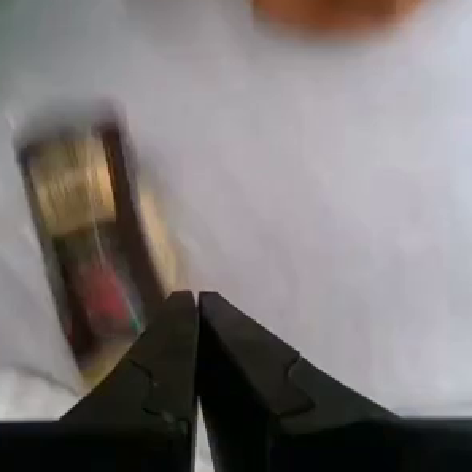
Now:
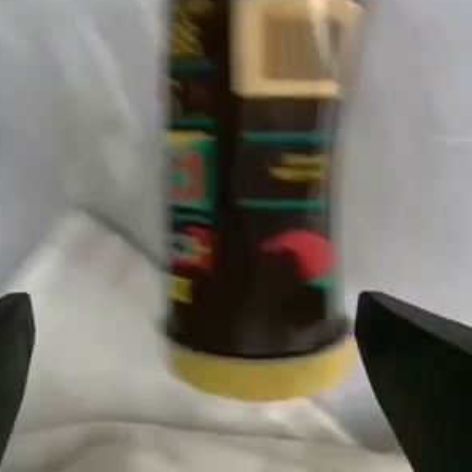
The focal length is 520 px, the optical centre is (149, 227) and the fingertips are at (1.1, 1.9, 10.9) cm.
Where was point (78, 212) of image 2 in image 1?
[9, 368]
